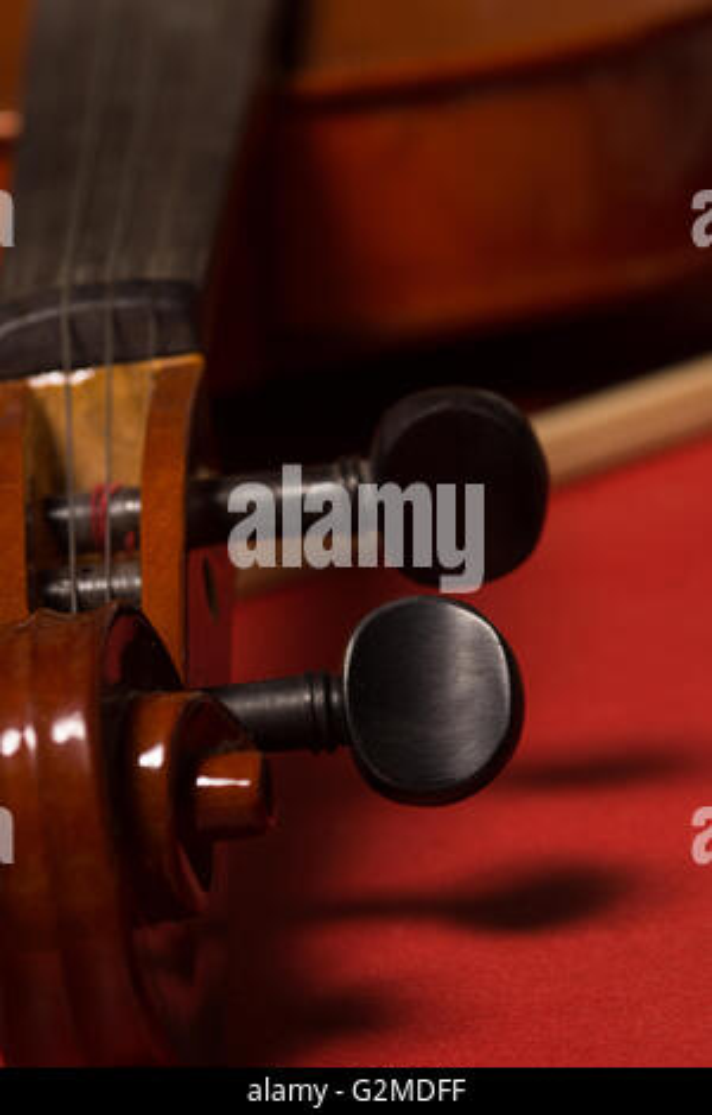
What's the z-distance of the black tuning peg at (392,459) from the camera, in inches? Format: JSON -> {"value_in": 10.5}
